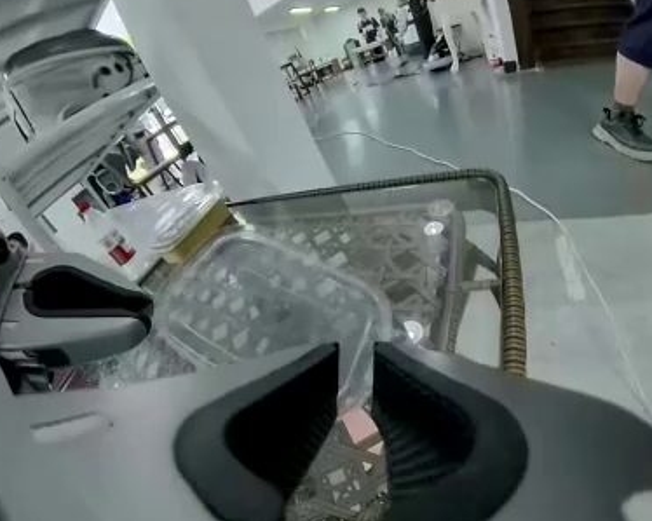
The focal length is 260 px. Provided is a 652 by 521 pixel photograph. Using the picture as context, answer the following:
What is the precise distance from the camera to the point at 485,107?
117.8cm

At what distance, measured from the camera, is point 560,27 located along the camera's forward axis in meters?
1.124

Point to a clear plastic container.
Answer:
(260, 286)

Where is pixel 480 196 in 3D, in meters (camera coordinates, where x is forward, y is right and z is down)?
(0.290, 0.193, -0.078)

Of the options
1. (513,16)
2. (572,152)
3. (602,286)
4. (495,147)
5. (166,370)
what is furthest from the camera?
(513,16)

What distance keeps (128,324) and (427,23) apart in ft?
13.582

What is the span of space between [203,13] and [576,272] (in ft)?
3.528

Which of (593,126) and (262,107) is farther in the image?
(593,126)

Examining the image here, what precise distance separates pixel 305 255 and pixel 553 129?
1210 millimetres

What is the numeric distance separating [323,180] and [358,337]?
702mm

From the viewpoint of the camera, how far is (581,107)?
31.09 inches

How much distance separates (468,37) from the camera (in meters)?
2.204

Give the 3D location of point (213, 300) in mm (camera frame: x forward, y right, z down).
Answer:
(383, -165, 61)

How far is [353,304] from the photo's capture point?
26.9cm

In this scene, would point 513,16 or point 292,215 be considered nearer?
point 292,215

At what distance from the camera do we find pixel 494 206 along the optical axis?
0.278m

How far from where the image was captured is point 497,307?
19.9cm

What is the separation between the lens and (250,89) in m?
0.575
